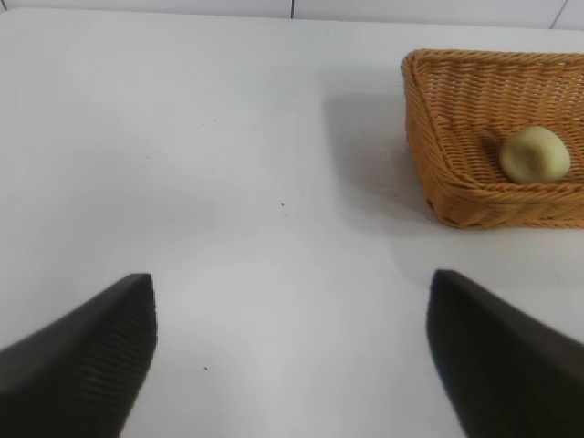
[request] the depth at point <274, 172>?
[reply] Close to 0.482 metres.
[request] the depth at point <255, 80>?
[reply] Close to 0.573 metres.
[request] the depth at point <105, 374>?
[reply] Close to 0.094 metres.
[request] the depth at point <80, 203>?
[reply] Close to 0.437 metres.
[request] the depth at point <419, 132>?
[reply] Close to 0.439 metres.
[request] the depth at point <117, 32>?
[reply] Close to 0.608 metres.
